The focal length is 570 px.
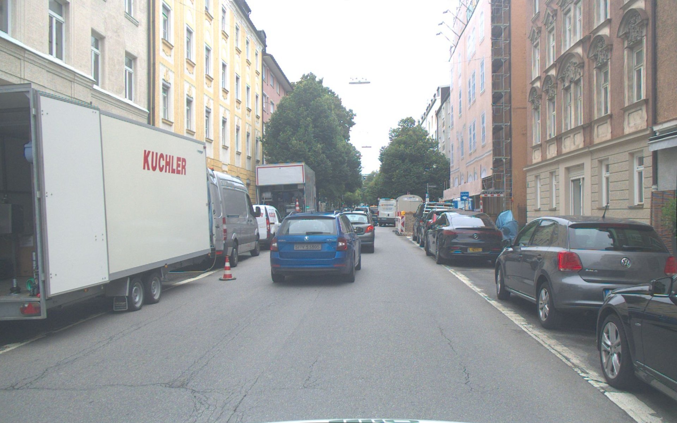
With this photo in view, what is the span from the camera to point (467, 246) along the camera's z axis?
15.9m

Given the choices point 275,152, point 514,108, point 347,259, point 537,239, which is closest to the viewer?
point 537,239

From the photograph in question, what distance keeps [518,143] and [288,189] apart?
1529 cm

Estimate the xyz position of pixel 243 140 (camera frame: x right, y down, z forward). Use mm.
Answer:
(-8036, -5184, 45460)

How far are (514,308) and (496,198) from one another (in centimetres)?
3494

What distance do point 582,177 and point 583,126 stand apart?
2.22m

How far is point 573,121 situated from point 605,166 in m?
3.42

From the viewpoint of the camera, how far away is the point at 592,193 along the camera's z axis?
23.2 m

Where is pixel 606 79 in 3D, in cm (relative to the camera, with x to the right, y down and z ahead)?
(1035, -483, 2247)

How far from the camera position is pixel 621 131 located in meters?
20.5

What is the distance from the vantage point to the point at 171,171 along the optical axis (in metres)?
10.3

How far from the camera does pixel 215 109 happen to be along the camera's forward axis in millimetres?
37739

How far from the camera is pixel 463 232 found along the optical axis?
15947 mm

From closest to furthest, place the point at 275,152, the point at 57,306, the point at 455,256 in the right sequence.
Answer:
the point at 57,306
the point at 455,256
the point at 275,152

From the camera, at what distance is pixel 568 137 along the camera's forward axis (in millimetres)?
25807

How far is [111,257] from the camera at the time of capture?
7.83 meters

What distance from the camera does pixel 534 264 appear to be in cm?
736

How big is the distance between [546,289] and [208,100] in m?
31.3

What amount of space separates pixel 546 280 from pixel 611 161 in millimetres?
15498

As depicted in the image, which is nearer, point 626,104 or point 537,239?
point 537,239

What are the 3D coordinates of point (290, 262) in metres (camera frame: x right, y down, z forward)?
(-1.02, 1.00, 10.94)

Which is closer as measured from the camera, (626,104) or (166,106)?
(626,104)

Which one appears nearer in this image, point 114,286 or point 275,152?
point 114,286
